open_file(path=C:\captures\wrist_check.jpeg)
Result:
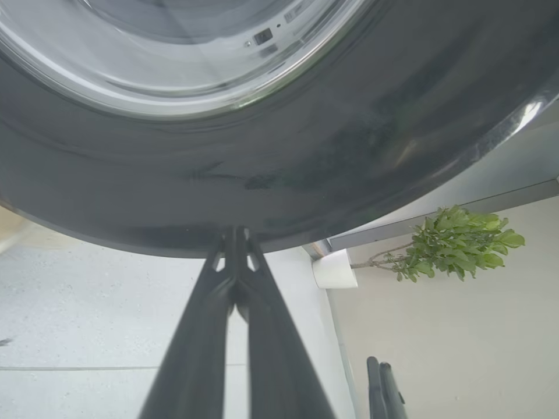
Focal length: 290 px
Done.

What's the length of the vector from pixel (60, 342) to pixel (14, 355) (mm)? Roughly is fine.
The Euclidean distance from pixel (60, 342) to pixel (14, 355) measures 83 millimetres.
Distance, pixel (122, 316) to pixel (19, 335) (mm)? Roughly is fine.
The actual distance between pixel (122, 316) and pixel (19, 335) is close to 228 millimetres.
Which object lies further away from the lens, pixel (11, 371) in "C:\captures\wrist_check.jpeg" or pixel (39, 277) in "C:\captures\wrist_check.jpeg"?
Comparing pixel (39, 277) in "C:\captures\wrist_check.jpeg" and pixel (11, 371) in "C:\captures\wrist_check.jpeg", the more distant object is pixel (39, 277) in "C:\captures\wrist_check.jpeg".
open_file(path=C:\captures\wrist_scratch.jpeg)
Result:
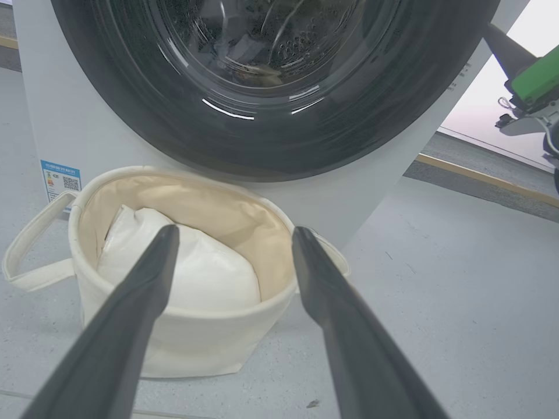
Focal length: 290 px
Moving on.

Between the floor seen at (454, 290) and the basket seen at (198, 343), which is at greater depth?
Ranking the floor seen at (454, 290) and the basket seen at (198, 343) by depth, the farther comes out as the floor.
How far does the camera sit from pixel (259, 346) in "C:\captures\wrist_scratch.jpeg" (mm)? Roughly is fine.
The depth of pixel (259, 346) in "C:\captures\wrist_scratch.jpeg" is 515 millimetres.
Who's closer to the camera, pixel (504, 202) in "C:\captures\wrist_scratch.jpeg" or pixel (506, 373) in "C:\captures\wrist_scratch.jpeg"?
Of pixel (504, 202) in "C:\captures\wrist_scratch.jpeg" and pixel (506, 373) in "C:\captures\wrist_scratch.jpeg", the lower depth value goes to pixel (506, 373) in "C:\captures\wrist_scratch.jpeg".
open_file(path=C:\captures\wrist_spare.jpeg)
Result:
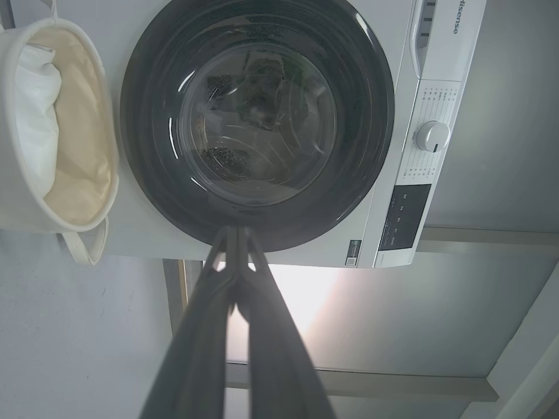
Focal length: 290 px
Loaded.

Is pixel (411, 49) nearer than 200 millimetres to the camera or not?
Nope.
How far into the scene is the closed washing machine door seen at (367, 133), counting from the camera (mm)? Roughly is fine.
In this image, the depth of the closed washing machine door seen at (367, 133) is roughly 523 millimetres.
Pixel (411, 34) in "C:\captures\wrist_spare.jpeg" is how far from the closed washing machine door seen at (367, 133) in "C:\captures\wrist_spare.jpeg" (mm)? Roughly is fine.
A straight line from the closed washing machine door seen at (367, 133) in "C:\captures\wrist_spare.jpeg" to pixel (411, 34) in "C:\captures\wrist_spare.jpeg" would be 171 millimetres long.
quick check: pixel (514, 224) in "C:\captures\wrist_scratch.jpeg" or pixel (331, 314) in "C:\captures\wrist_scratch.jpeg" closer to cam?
Between pixel (514, 224) in "C:\captures\wrist_scratch.jpeg" and pixel (331, 314) in "C:\captures\wrist_scratch.jpeg", the one closer to the camera is pixel (331, 314) in "C:\captures\wrist_scratch.jpeg".
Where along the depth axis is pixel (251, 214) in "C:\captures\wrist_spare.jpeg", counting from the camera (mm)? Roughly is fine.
Pixel (251, 214) in "C:\captures\wrist_spare.jpeg" is at a depth of 586 millimetres.
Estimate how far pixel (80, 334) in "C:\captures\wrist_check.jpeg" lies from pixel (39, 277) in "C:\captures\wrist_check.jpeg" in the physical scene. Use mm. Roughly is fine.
The vector from pixel (39, 277) in "C:\captures\wrist_check.jpeg" to pixel (80, 334) in "C:\captures\wrist_check.jpeg" has a length of 139 millimetres.
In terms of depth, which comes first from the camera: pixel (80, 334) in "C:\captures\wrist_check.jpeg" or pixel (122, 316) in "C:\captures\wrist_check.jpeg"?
In the depth comparison of pixel (80, 334) in "C:\captures\wrist_check.jpeg" and pixel (122, 316) in "C:\captures\wrist_check.jpeg", the closer one is pixel (80, 334) in "C:\captures\wrist_check.jpeg".
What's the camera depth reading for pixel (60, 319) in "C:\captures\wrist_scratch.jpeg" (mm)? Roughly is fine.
Along the camera's viewing axis, pixel (60, 319) in "C:\captures\wrist_scratch.jpeg" is 417 millimetres out.
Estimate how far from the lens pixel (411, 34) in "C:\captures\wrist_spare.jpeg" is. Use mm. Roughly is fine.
Looking through the camera, pixel (411, 34) in "C:\captures\wrist_spare.jpeg" is about 481 millimetres away.
